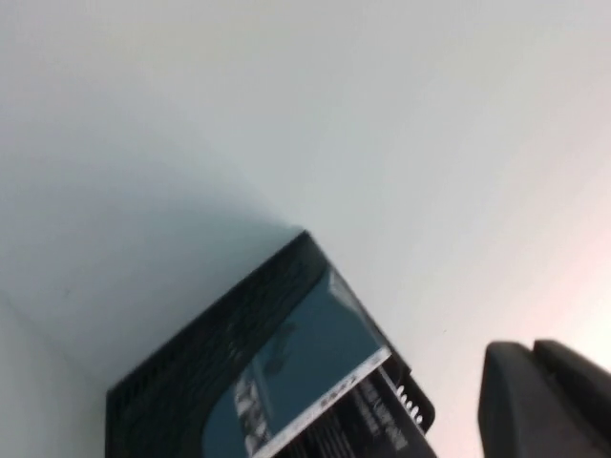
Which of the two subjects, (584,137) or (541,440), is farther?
(584,137)

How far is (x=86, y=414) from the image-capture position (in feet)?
1.842

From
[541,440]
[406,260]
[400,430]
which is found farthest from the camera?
[406,260]

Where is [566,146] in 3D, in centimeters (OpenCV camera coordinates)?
(31.1, -10.6, 68.3)

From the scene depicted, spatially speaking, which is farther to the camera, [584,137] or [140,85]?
[584,137]

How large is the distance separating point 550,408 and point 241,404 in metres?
0.435

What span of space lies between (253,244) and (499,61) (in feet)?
1.056

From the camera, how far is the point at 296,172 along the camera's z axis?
23.31 inches

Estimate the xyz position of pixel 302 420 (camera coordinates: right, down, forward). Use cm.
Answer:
(0.0, 14.1, 44.3)

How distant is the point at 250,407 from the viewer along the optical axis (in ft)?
1.587

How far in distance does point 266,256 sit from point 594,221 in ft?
1.426

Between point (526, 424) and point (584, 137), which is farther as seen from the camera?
point (584, 137)

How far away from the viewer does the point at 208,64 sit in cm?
52.4

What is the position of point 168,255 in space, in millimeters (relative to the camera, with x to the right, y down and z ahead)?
(-135, 19, 586)

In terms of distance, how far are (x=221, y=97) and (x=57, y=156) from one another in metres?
0.155

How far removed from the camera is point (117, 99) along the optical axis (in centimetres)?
51.3

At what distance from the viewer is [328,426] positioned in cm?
53.0

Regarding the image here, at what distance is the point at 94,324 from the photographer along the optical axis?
589 millimetres

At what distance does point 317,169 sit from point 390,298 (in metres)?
0.197

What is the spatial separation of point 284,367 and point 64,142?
0.278 meters

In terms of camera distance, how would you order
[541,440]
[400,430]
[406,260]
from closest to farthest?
[541,440], [400,430], [406,260]

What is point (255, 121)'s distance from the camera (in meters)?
0.558

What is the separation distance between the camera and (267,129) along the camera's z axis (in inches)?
22.23
